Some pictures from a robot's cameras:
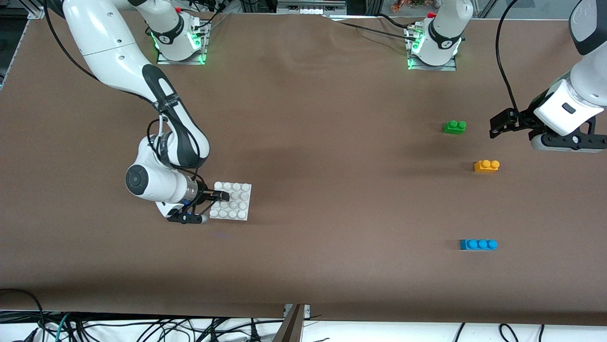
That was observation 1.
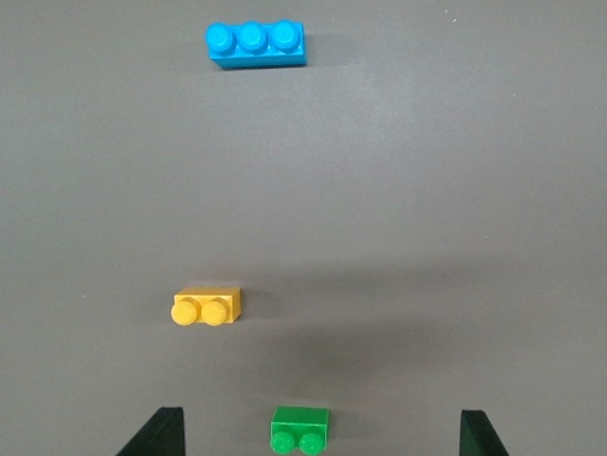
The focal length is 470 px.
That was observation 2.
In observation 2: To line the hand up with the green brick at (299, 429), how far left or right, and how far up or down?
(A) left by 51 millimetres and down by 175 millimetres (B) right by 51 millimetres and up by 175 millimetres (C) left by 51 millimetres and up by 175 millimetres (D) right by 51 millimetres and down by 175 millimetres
(A) left by 51 millimetres and down by 175 millimetres
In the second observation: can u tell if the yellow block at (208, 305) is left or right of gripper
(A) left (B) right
(A) left
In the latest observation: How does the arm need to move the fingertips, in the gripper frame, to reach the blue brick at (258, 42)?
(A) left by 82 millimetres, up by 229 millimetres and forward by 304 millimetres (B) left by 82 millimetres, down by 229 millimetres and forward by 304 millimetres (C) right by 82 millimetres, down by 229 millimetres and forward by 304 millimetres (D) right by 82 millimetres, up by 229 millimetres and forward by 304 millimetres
(A) left by 82 millimetres, up by 229 millimetres and forward by 304 millimetres
